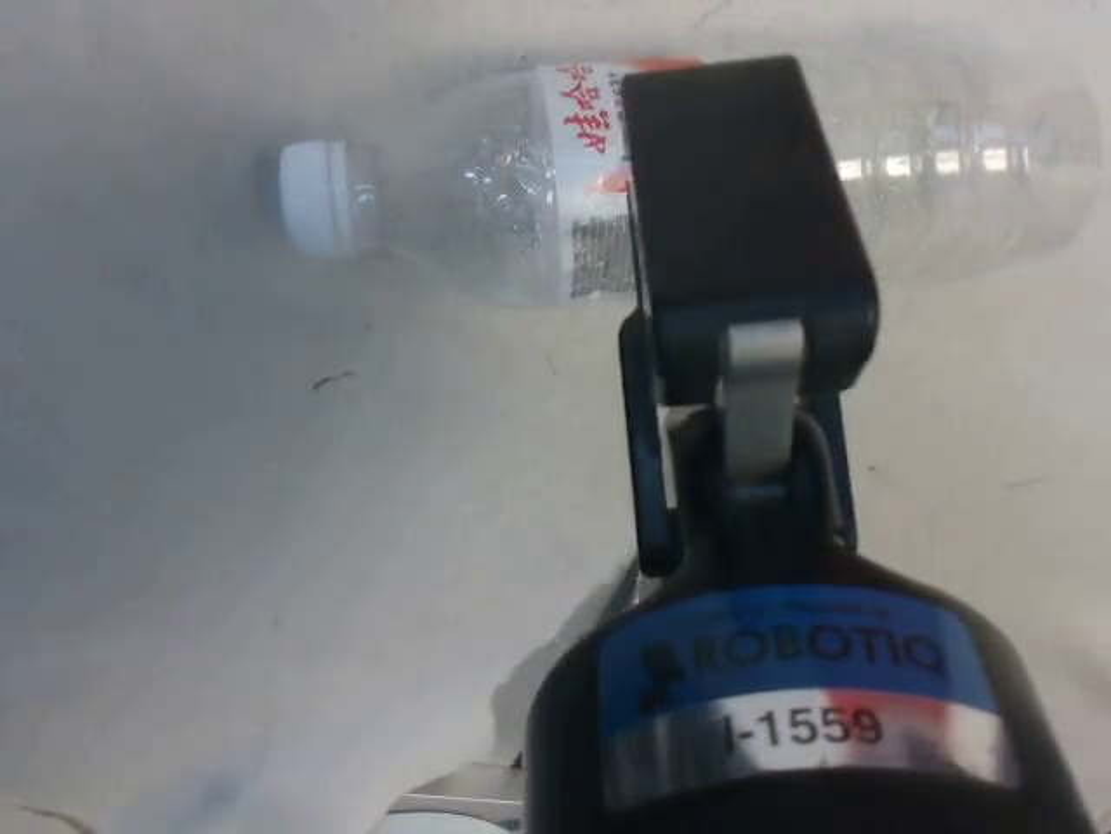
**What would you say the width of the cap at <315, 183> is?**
Probably around 20 mm.

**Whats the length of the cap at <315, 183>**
Maybe 31 mm.

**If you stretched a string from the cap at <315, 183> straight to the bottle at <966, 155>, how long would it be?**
Close to 173 mm.

